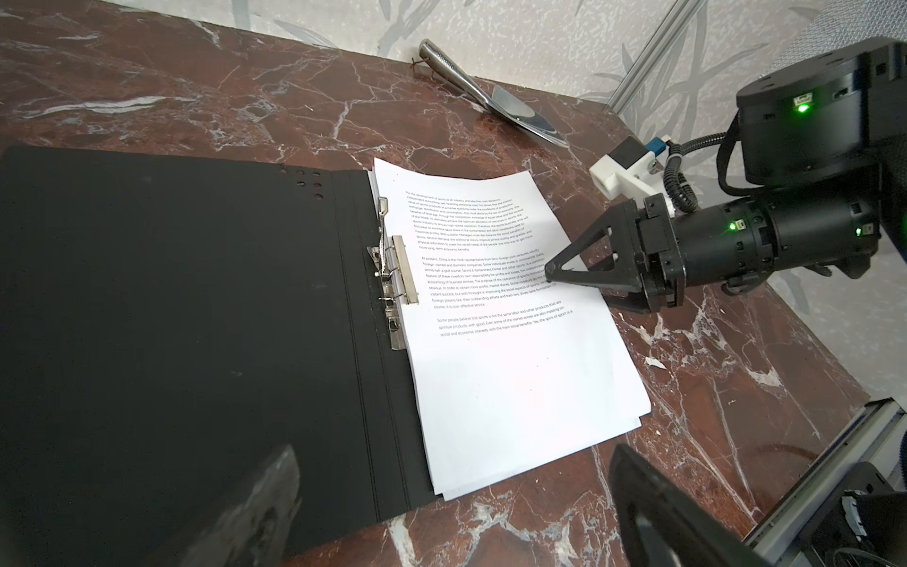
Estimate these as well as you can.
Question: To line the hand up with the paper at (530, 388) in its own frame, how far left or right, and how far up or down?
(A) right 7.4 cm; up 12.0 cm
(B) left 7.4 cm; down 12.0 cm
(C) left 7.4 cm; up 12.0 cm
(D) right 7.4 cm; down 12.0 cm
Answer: (D) right 7.4 cm; down 12.0 cm

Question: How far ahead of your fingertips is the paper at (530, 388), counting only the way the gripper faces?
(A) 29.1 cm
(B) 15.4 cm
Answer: (B) 15.4 cm

